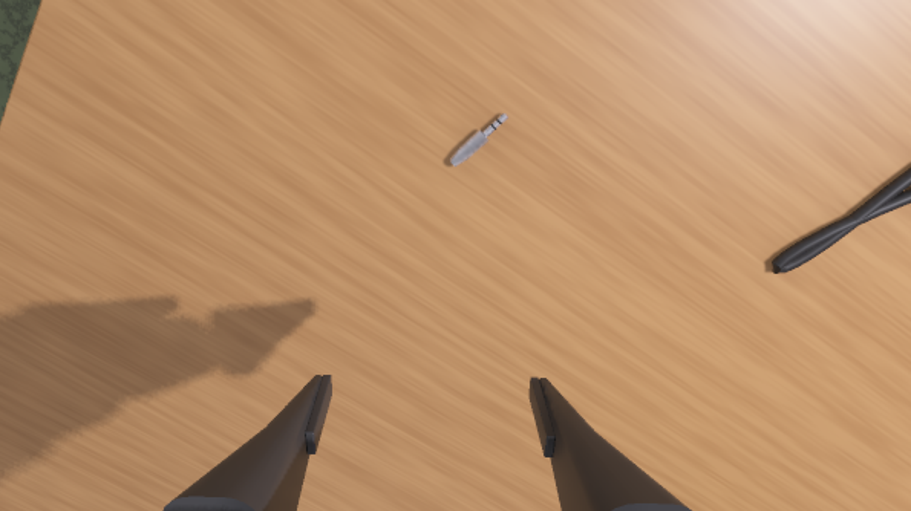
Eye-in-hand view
The fingertips would draw even with the plug at (476, 141) after a forward move of 12.9 cm.
To face the spot at (207, 430) head-on, the hand should translate 14.4 cm left and 13.6 cm down.
Relative to the end effector, the plug at (476, 141) falls on the right.
